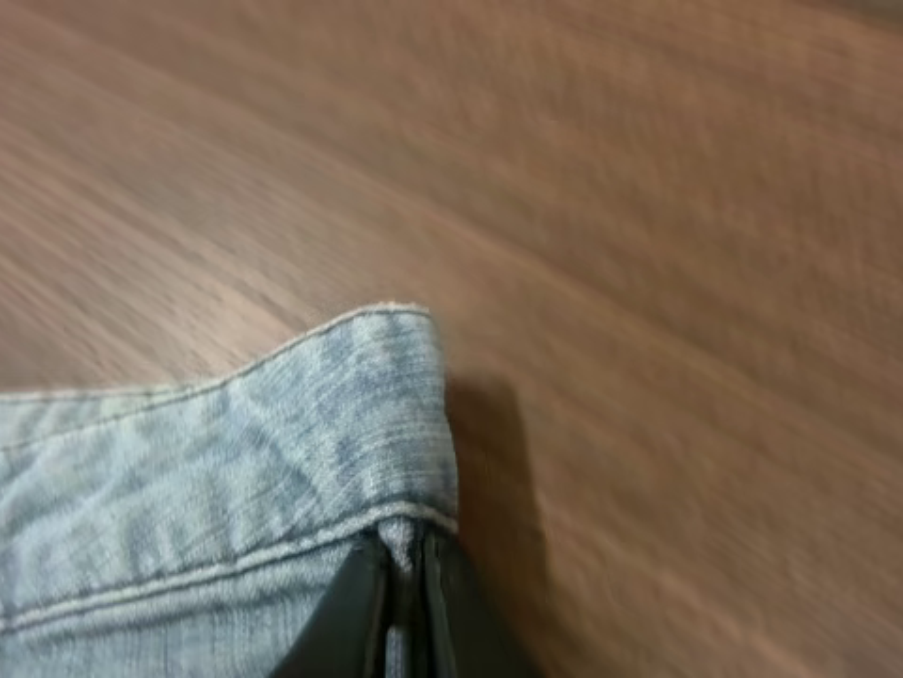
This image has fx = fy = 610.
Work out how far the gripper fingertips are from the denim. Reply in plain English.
The Euclidean distance from the gripper fingertips to the denim is 8.2 cm.
